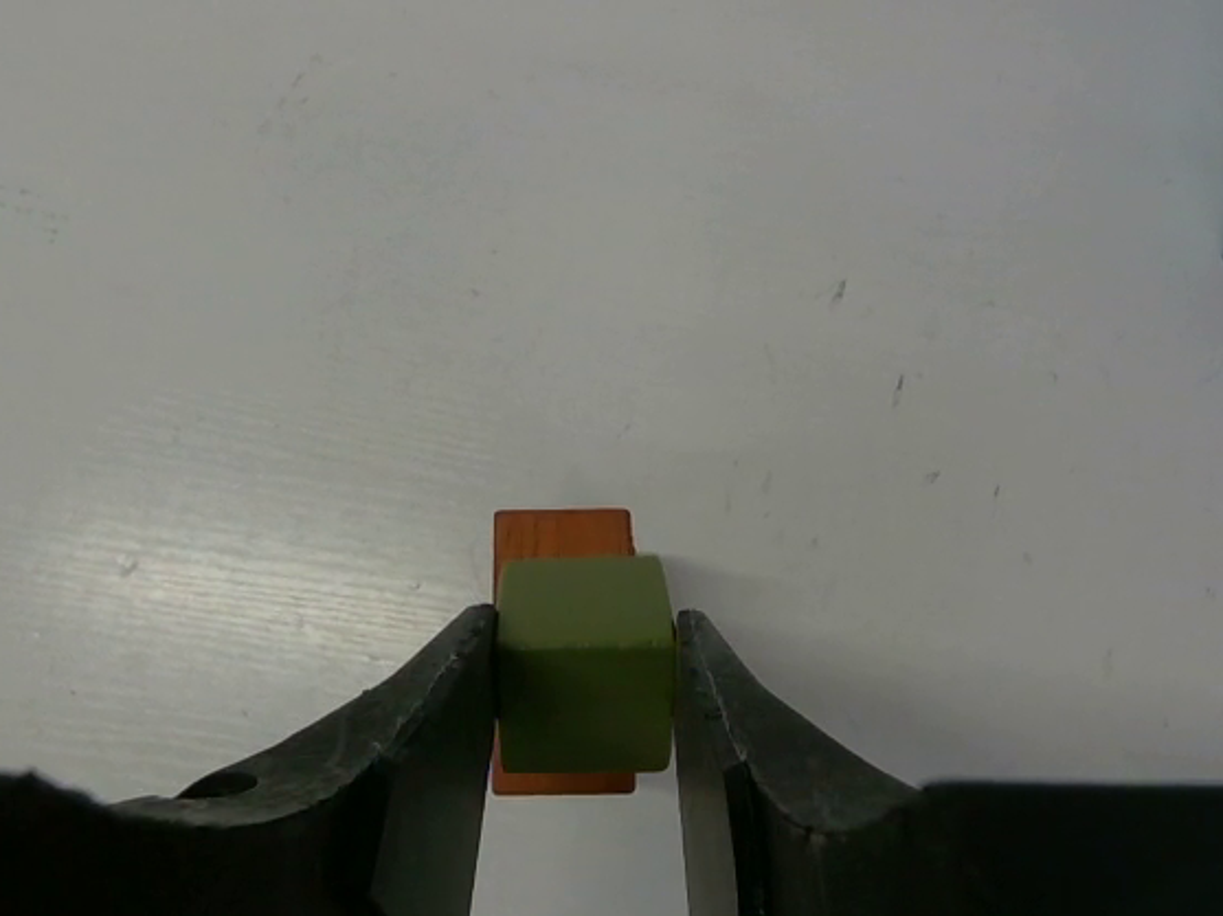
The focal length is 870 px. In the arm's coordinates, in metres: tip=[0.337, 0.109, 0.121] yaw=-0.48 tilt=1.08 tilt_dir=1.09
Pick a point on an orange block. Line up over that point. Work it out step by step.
Orange block: pixel (523, 532)
Going straight down, the gripper lands at: (584, 631)
Offset right in the image ≈ -0.016 m
Offset up in the image ≈ 0.023 m
Image right, in the arm's axes = (cos(yaw), sin(yaw)) = (cos(-0.48), sin(-0.48)) = (0.887, -0.462)
Image up, in the arm's axes = (-sin(yaw), cos(yaw)) = (0.462, 0.887)
Move = offset right × image right + offset up × image up = -0.016 × (0.887, -0.462) + 0.023 × (0.462, 0.887) = (-0.004, 0.028) m
Target = tip + move = (0.337, 0.109) + (-0.004, 0.028) = (0.333, 0.137) m
Distance to move = √((-0.004)² + 0.028²) = 0.028 m
Lined up to begin with (within 0.02 m)? 0.028 ≥ 0.02, so no
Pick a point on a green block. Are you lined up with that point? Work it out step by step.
Green block: pixel (587, 653)
Going straight down, the gripper lands at: (584, 631)
Offset right in the image ≈ 0.001 m
Offset up in the image ≈ -0.005 m
Image right, in the arm's axes = (cos(yaw), sin(yaw)) = (cos(-0.48), sin(-0.48)) = (0.887, -0.462)
Image up, in the arm's axes = (-sin(yaw), cos(yaw)) = (0.462, 0.887)
Move = offset right × image right + offset up × image up = 0.001 × (0.887, -0.462) + (-0.005) × (0.462, 0.887) = (-0.001, -0.005) m
Target = tip + move = (0.337, 0.109) + (-0.001, -0.005) = (0.336, 0.104) m
Distance to move = √((-0.001)² + (-0.005)²) = 0.005 m
Lined up (within 0.02 m)? 0.005 < 0.02, so yes
